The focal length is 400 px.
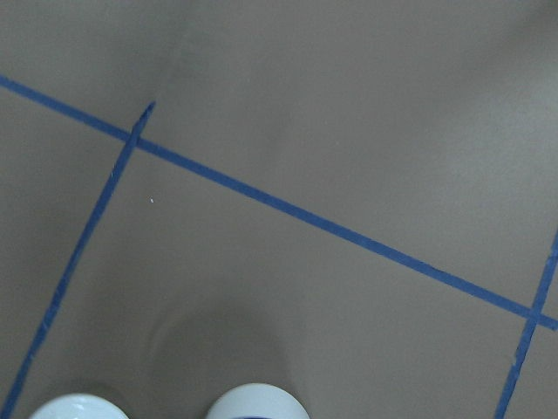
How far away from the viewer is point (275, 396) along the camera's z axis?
34.2 centimetres

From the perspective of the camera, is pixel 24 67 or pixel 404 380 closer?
pixel 404 380

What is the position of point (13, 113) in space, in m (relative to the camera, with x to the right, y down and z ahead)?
(-0.252, -0.092, 0.383)

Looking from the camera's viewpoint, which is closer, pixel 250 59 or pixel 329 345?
pixel 329 345

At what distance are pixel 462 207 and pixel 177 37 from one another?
1.030 feet

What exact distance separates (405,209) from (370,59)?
5.83 inches

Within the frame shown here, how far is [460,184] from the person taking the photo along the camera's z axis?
1.234 ft

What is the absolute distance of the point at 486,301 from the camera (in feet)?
1.195

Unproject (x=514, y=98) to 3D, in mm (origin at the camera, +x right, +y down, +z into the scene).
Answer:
(225, -108, 385)

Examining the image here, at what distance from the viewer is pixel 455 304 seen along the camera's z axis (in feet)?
1.193

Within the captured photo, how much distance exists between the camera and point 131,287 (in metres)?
0.364

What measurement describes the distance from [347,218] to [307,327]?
105mm

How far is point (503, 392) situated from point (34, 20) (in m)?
0.558

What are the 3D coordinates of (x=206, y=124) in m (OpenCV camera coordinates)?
(-0.069, -0.082, 0.382)

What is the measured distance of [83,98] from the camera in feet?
1.262

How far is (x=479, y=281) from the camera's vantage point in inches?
14.39

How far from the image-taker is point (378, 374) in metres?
0.357

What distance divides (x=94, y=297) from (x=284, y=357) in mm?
178

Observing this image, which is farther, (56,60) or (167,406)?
(56,60)

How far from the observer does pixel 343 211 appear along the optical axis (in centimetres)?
37.3

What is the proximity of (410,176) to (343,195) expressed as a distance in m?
0.064
